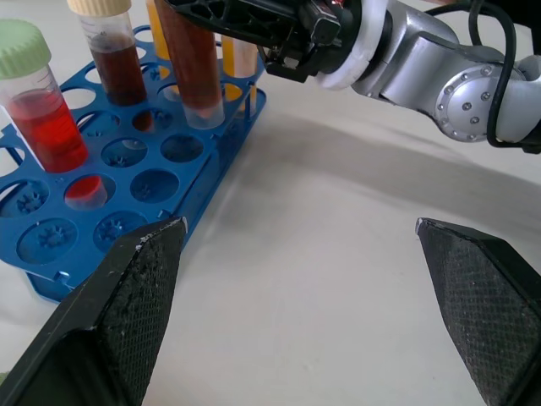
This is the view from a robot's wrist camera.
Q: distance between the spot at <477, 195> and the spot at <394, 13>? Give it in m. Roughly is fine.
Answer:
0.17m.
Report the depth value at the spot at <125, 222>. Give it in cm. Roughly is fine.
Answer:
19cm.
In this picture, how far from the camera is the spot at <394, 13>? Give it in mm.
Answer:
195mm.
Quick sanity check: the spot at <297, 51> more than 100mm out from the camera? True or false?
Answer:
True.
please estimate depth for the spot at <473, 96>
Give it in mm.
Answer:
204mm.
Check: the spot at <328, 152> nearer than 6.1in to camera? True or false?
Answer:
False.
